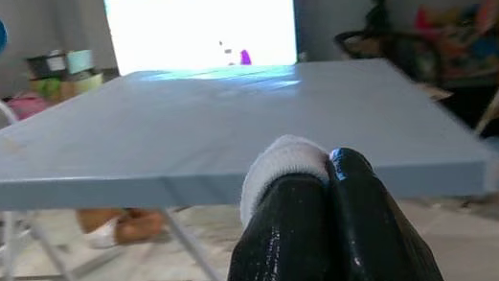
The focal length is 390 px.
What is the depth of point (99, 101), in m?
0.870
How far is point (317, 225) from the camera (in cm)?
6.7
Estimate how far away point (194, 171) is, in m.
0.471
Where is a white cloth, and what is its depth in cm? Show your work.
Pixel: (280, 163)
Endpoints: (241, 195), (321, 147)
Size in pixels = √((321 - 241)² + (195 - 147)²) = 93 px
Actual size ≈ 2.2 cm
Distance = focal length × actual size / size in pixels = 390 × 2.2 / 93 = 9.2 cm
